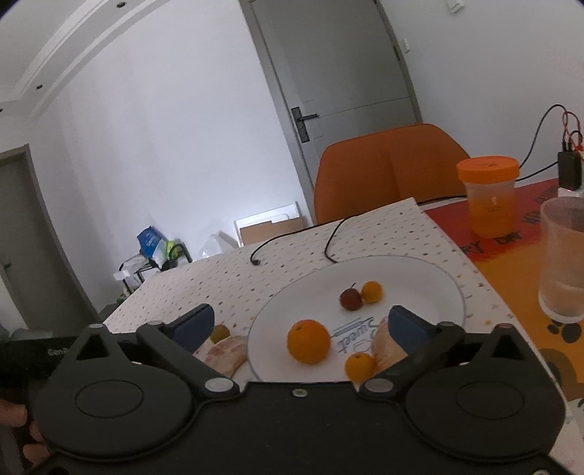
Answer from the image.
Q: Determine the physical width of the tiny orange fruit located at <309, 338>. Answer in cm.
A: 4.0 cm
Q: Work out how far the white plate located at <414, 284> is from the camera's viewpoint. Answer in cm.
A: 27.5 cm
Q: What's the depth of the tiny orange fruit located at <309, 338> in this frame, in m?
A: 0.234 m
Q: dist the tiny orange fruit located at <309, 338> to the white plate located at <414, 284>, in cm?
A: 12.9 cm
